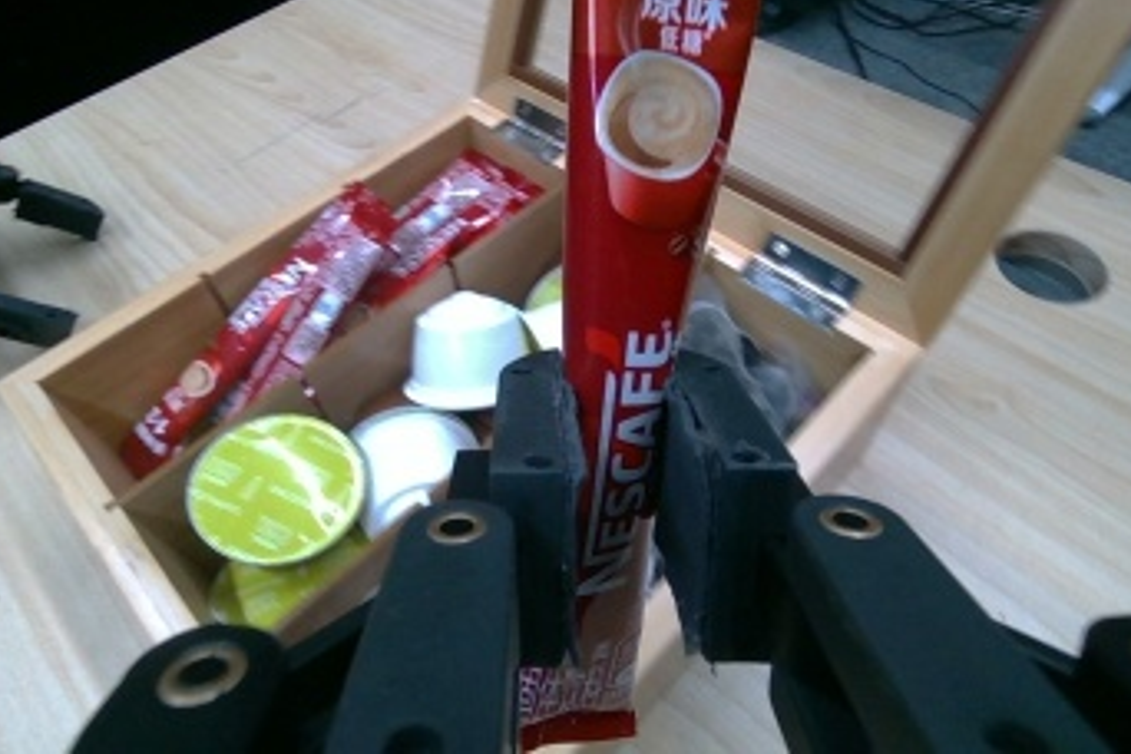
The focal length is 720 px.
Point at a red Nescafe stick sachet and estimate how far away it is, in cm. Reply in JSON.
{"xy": [663, 11], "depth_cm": 6.8}
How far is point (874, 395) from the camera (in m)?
0.228
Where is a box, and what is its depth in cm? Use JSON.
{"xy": [844, 282], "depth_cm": 24.9}
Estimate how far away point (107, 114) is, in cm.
48.8
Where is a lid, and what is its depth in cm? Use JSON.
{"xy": [279, 471], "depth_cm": 22.9}
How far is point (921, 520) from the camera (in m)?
0.277
